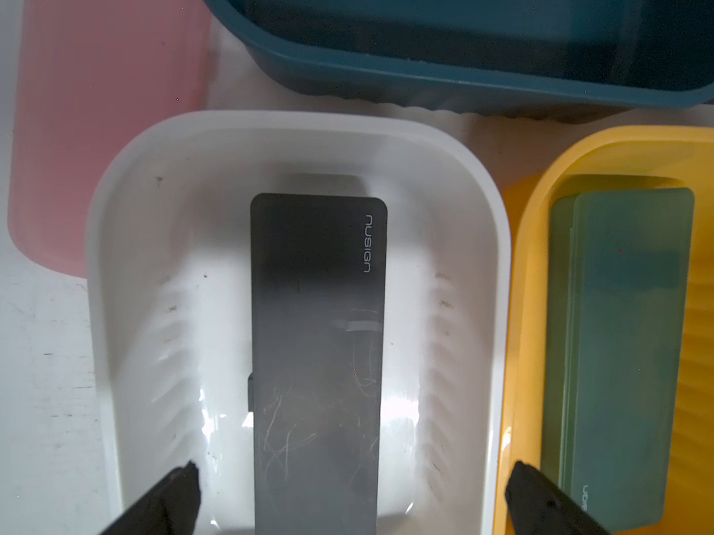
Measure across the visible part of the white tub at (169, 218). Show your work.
Real size ≈ 16.3 cm
Opposite edges: (94, 352), (504, 354)
Size in the image = √((504 − 94)² + (354 − 352)²) = 410 px
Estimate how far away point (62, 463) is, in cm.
19.5
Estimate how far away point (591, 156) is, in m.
0.146
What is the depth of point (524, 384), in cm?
21.2
